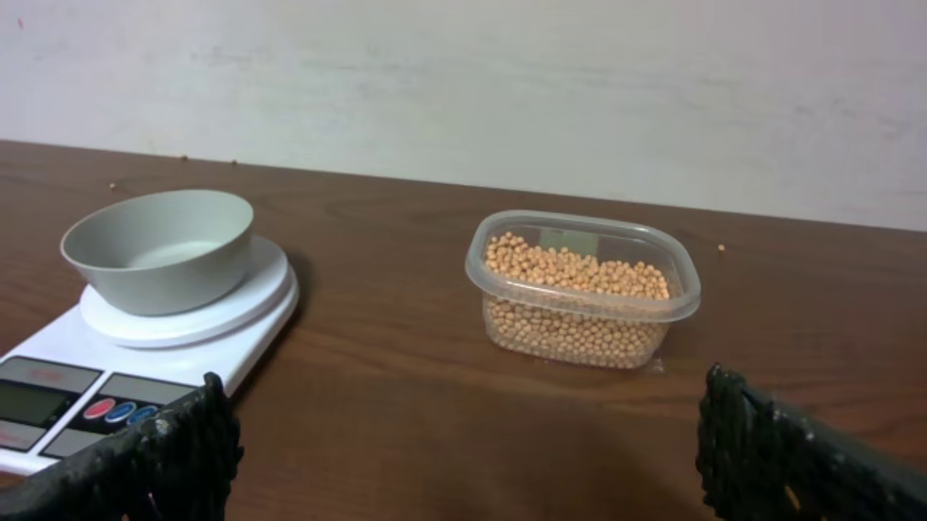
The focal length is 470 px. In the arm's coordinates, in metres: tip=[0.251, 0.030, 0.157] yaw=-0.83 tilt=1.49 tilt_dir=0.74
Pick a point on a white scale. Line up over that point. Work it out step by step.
White scale: at (110, 362)
Going straight down, the gripper lands: below the picture
Error right in the picture ≈ -0.219 m
Error up in the picture ≈ 0.159 m
Picture right, in the arm's axes = (cos(yaw), sin(yaw)) = (cos(-0.83), sin(-0.83)) = (0.675, -0.738)
Picture up, in the arm's axes = (-sin(yaw), cos(yaw)) = (0.738, 0.675)
Move = error right × picture right + error up × picture up = -0.219 × (0.675, -0.738) + 0.159 × (0.738, 0.675) = (-0.030, 0.269) m
Goal = tip + move = (0.251, 0.030) + (-0.030, 0.269) = (0.221, 0.299) m
Distance to move = √((-0.030)² + 0.269²) = 0.271 m
Lined up before the move (within 0.02 m)? 0.271 ≥ 0.02, so no
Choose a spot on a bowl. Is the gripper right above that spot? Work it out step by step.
Bowl: at (155, 251)
Going straight down, the gripper lands: below the picture
Error right in the picture ≈ -0.239 m
Error up in the picture ≈ 0.257 m
Picture right, in the arm's axes = (cos(yaw), sin(yaw)) = (cos(-0.83), sin(-0.83)) = (0.675, -0.738)
Picture up, in the arm's axes = (-sin(yaw), cos(yaw)) = (0.738, 0.675)
Move = error right × picture right + error up × picture up = -0.239 × (0.675, -0.738) + 0.257 × (0.738, 0.675) = (0.028, 0.350) m
Goal = tip + move = (0.251, 0.030) + (0.028, 0.350) = (0.279, 0.380) m
Distance to move = √(0.028² + 0.350²) = 0.351 m
Lined up (within 0.02 m)? 0.351 ≥ 0.02, so no
